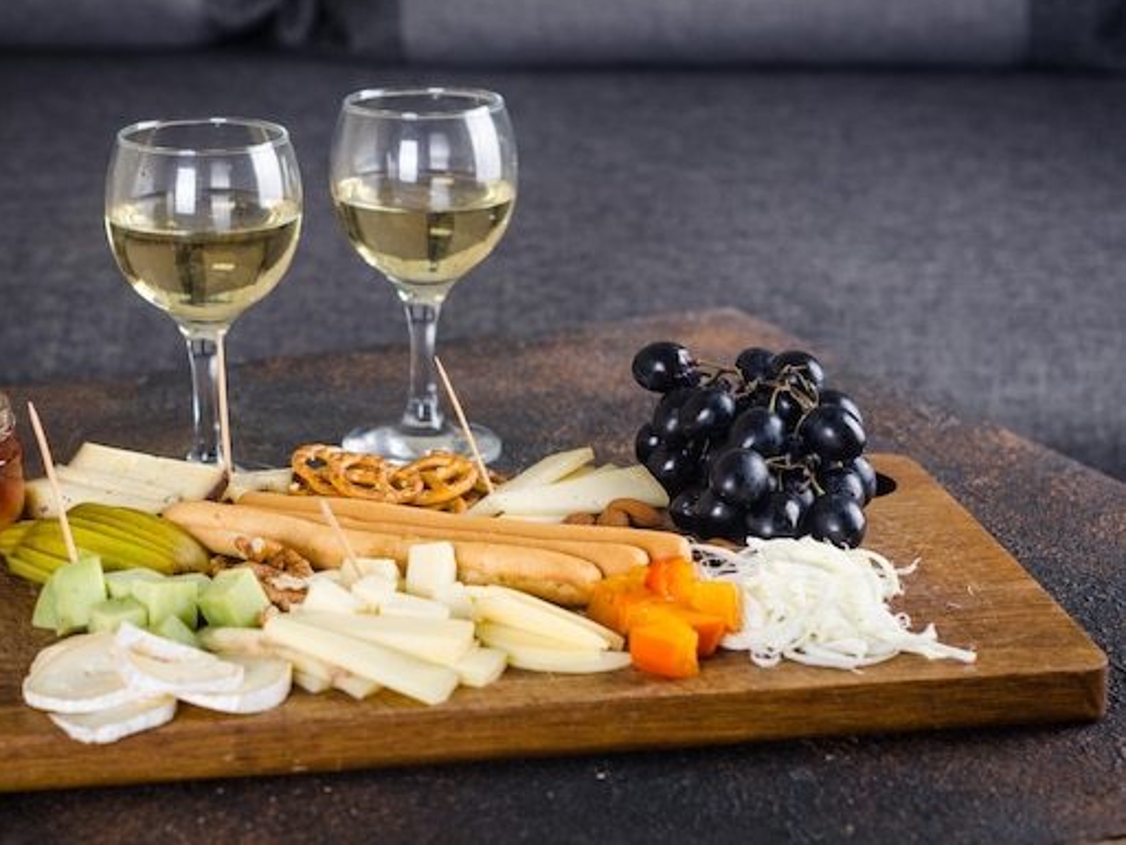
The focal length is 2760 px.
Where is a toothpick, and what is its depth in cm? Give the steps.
Location: (53, 481)
Endpoints: (31, 402), (73, 562)
Apparent size = sqrt((73 - 31)**2 + (562 - 402)**2) = 165 px
Real size ~ 6.4 cm
Depth = focal length * real size / apparent size = 2760 * 6.4 / 165 = 107.1 cm
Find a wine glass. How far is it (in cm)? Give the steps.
Location: (422, 224)
Endpoints: (422, 88), (422, 453)
Apparent size = 453 - 88 = 365 px
Real size ~ 15.8 cm
Depth = focal length * real size / apparent size = 2760 * 15.8 / 365 = 119.5 cm
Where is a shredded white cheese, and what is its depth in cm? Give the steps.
Location: (819, 604)
Endpoints: (703, 567), (973, 652)
Apparent size = sqrt((973 - 703)**2 + (652 - 567)**2) = 283 px
Real size ~ 10.4 cm
Depth = focal length * real size / apparent size = 2760 * 10.4 / 283 = 101.4 cm
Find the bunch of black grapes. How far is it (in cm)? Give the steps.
Location: (753, 446)
Endpoints: (633, 372), (865, 503)
Apparent size = sqrt((865 - 633)**2 + (503 - 372)**2) = 266 px
Real size ~ 10.8 cm
Depth = focal length * real size / apparent size = 2760 * 10.8 / 266 = 112.1 cm
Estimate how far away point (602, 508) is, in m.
1.14
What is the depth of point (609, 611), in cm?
102.2
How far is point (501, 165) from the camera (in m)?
1.20
